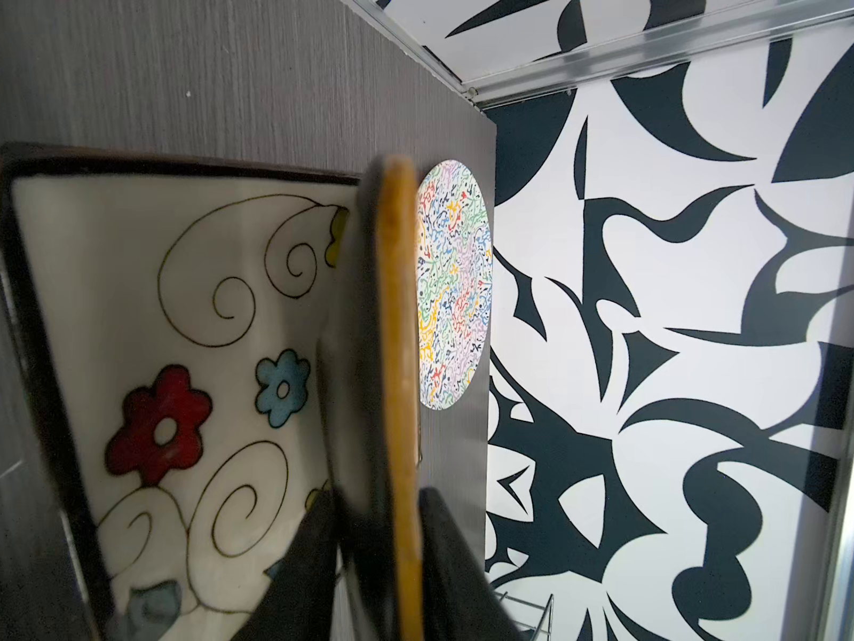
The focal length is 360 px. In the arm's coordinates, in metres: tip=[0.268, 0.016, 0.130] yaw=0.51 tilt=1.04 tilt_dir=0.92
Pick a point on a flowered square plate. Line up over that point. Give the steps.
Flowered square plate: at (165, 263)
Spot straight below the gripper: (192, 436)
Gap right in the picture ≈ -0.007 m
Gap up in the picture ≈ 0.062 m
Picture right, in the arm's axes = (cos(yaw), sin(yaw)) = (cos(0.51), sin(0.51)) = (0.873, 0.488)
Picture up, in the arm's axes = (-sin(yaw), cos(yaw)) = (-0.488, 0.873)
Move = gap right × picture right + gap up × picture up = -0.007 × (0.873, 0.488) + 0.062 × (-0.488, 0.873) = (-0.036, 0.051) m
Goal = tip + move = (0.268, 0.016) + (-0.036, 0.051) = (0.232, 0.067) m
Length of the move = √((-0.036)² + 0.051²) = 0.062 m
Lined up before the move (within 0.02 m)? 0.062 ≥ 0.02, so no
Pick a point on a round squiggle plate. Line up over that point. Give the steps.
Round squiggle plate: at (453, 228)
Spot straight below the gripper: (192, 436)
Gap right in the picture ≈ 0.323 m
Gap up in the picture ≈ 0.098 m
Picture right, in the arm's axes = (cos(yaw), sin(yaw)) = (cos(0.51), sin(0.51)) = (0.873, 0.488)
Picture up, in the arm's axes = (-sin(yaw), cos(yaw)) = (-0.488, 0.873)
Move = gap right × picture right + gap up × picture up = 0.323 × (0.873, 0.488) + 0.098 × (-0.488, 0.873) = (0.234, 0.243) m
Goal = tip + move = (0.268, 0.016) + (0.234, 0.243) = (0.502, 0.259) m
Length of the move = √(0.234² + 0.243²) = 0.337 m
Lined up before the move (within 0.02 m)? 0.337 ≥ 0.02, so no
